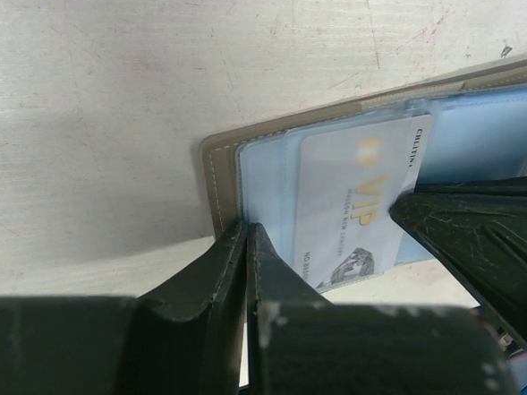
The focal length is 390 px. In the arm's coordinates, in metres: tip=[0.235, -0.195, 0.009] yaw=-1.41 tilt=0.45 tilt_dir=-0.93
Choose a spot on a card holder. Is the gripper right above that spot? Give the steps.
Card holder: at (222, 157)
Where the gripper would land: (242, 220)
Error right in the image ≈ -0.007 m
Error up in the image ≈ 0.034 m
Image right, in the arm's axes = (cos(yaw), sin(yaw)) = (cos(-1.41), sin(-1.41)) = (0.160, -0.987)
Image up, in the arm's axes = (-sin(yaw), cos(yaw)) = (0.987, 0.160)
Move = error right × image right + error up × image up = -0.007 × (0.160, -0.987) + 0.034 × (0.987, 0.160) = (0.032, 0.012) m
New position = tip + move = (0.235, -0.195) + (0.032, 0.012) = (0.267, -0.183) m
Distance to move = √(0.032² + 0.012²) = 0.034 m
Lined up (within 0.02 m)? 0.034 ≥ 0.02, so no
